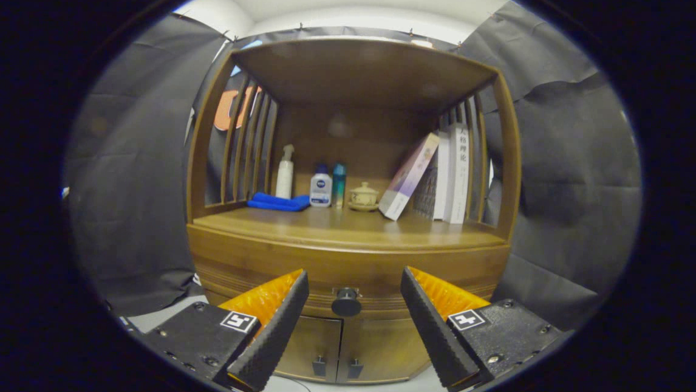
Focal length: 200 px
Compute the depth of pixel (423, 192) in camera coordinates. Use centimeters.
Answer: 50.0 cm.
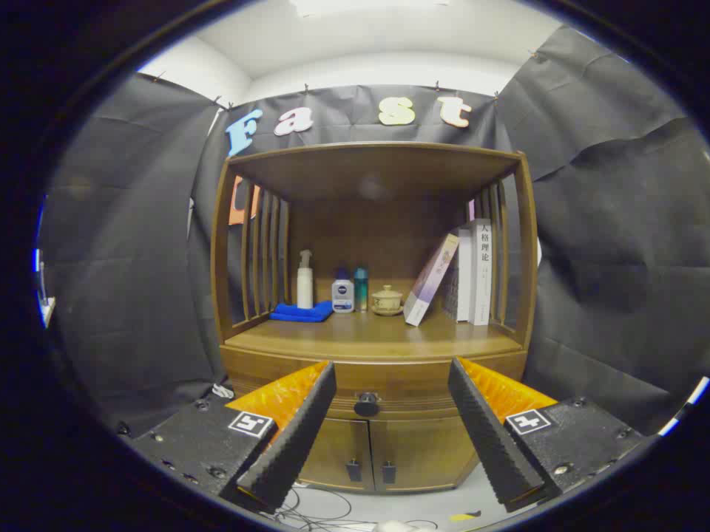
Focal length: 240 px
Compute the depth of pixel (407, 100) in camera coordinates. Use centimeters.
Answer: 102.5 cm.
